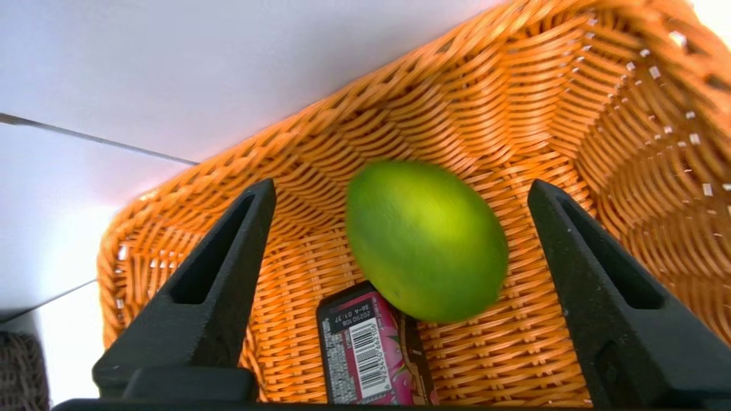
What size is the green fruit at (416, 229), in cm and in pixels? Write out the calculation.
True span ~ 8.4 cm
Endpoints: (361, 171), (488, 305)
Span in the image = sqrt((488 - 361)**2 + (305 - 171)**2) = 185 px
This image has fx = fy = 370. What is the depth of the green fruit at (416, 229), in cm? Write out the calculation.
Distance from the camera = focal length * true span / span in the image = 370 * 8.4 / 185 = 16.8 cm
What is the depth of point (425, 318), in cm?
16.8
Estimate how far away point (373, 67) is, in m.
0.159
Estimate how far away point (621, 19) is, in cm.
13.2
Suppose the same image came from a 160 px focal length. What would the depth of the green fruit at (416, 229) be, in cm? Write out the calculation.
Distance from the camera = focal length * true span / span in the image = 160 * 8.4 / 185 = 7.3 cm
